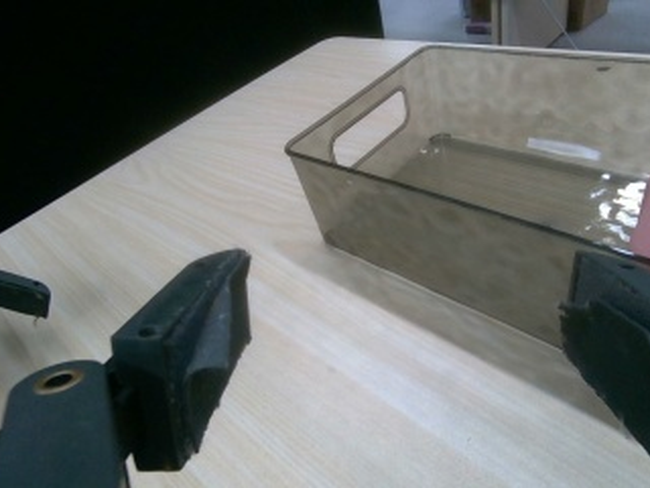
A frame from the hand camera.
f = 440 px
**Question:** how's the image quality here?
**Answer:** a bit soft and grainy

**Question:** Which of these two is further from the camera: the bin wall at (464, 245), the surface at (230, 153)?
**Answer:** The surface at (230, 153) is further.

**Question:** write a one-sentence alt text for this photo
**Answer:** a see-through brownish plastic bin sits on a light wood table, with dark gripper fingers in the foreground.

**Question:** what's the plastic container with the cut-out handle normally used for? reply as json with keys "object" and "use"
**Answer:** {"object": "plastic bin", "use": "storing and carrying small items"}

**Question:** What depth would a depth sensor at the camera report for the surface at (506, 181), in cm?
**Answer:** Its depth is about 30.5 cm.

